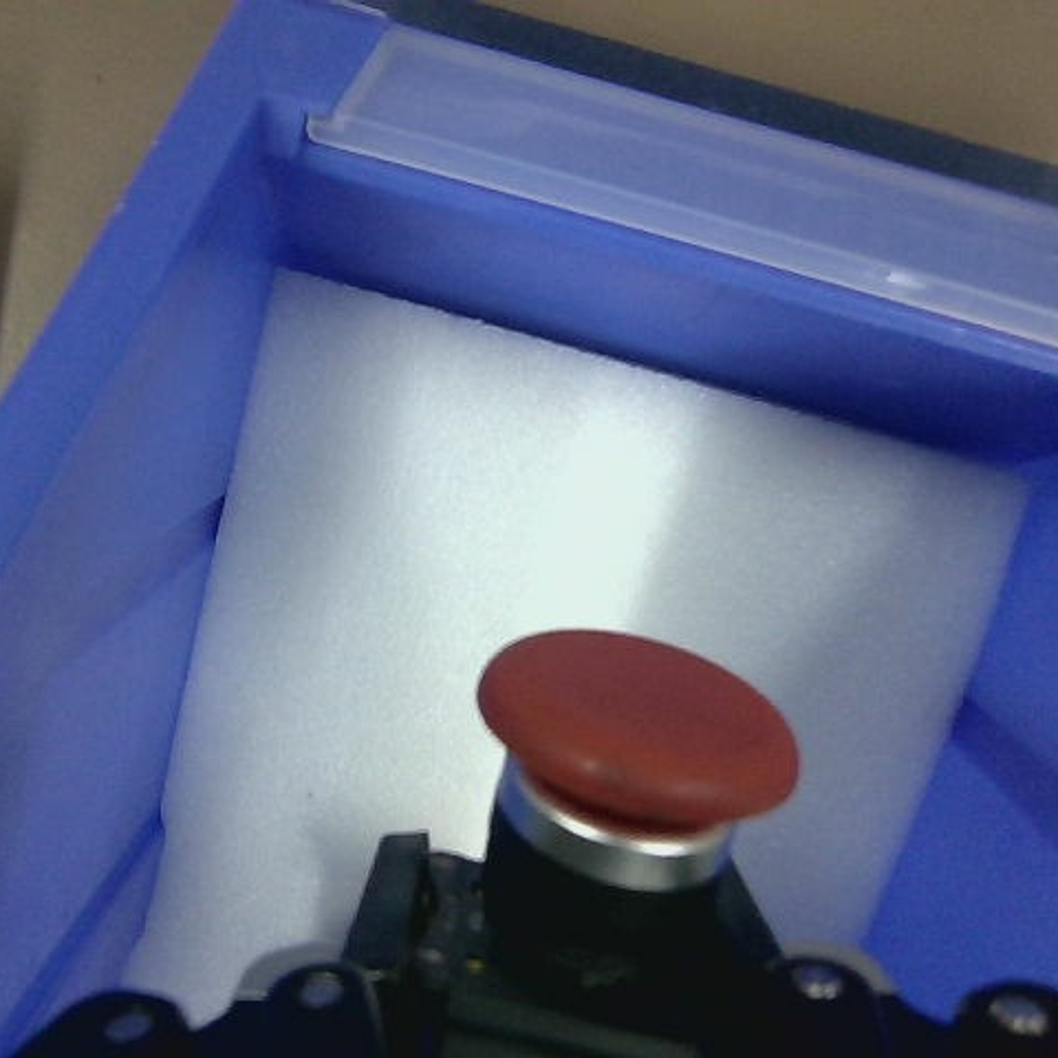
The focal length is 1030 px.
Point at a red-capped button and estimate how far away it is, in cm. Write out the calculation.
Pixel: (635, 728)
Opposite edges: (482, 683), (793, 782)
Span in pixels = √((793 - 482)² + (782 - 683)²) = 326 px
True span ≈ 4.0 cm
Depth = focal length · true span / span in pixels = 1030 · 4.0 / 326 = 12.6 cm
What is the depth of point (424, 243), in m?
0.196
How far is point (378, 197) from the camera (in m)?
0.184
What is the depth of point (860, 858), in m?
0.246
